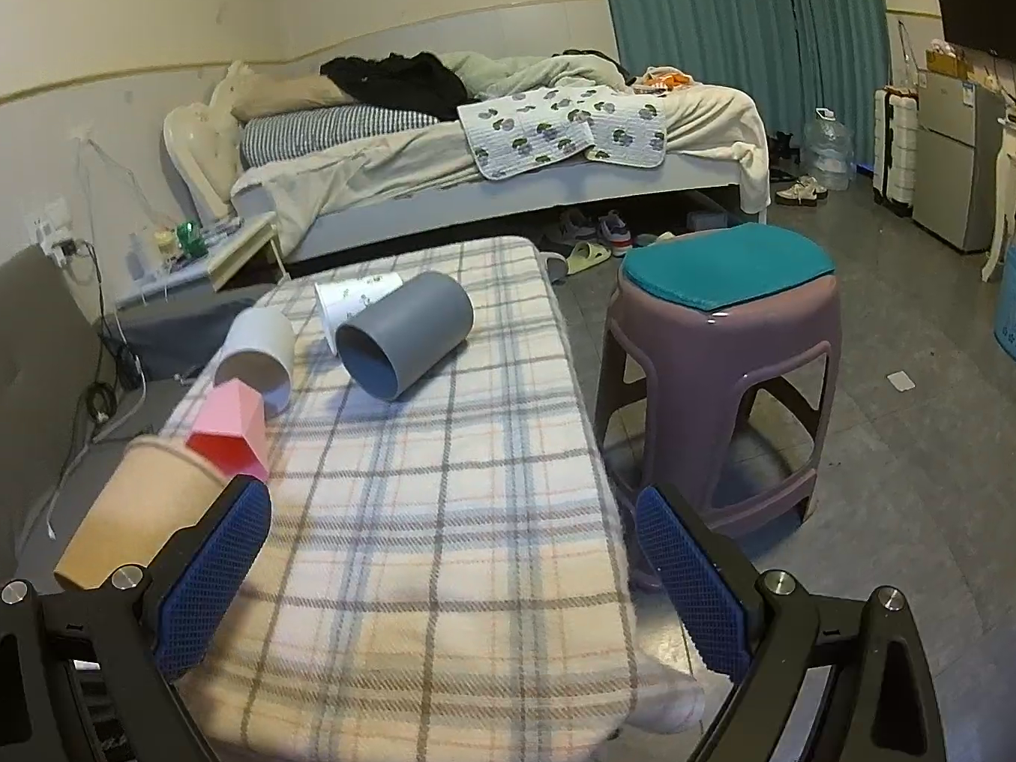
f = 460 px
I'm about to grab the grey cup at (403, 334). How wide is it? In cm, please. 7.0
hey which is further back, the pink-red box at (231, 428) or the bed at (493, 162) bed
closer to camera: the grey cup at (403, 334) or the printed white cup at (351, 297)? grey cup
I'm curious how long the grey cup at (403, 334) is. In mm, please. 121
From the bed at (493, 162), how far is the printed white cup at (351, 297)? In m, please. 1.160
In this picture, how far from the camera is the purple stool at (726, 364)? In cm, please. 45.5
